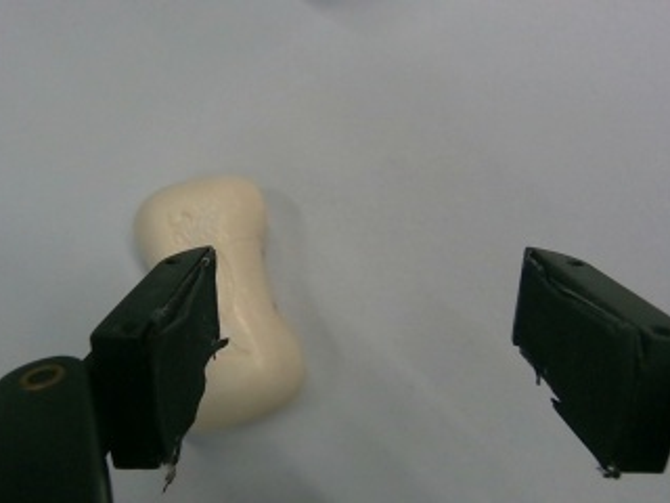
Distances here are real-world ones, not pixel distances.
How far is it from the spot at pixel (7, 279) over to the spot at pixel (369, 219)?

Approximately 154 mm.

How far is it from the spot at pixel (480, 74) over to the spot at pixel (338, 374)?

Approximately 160 mm.

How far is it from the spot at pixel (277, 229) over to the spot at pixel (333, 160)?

Approximately 42 mm.

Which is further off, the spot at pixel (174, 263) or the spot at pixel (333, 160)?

That's the spot at pixel (333, 160).

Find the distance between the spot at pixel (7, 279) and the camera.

Approximately 186 mm.

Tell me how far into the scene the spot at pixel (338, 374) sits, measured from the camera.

I'd estimate 180 mm.

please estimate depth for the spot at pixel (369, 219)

200 mm, roughly.

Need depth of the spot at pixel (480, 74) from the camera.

Roughly 225 mm.

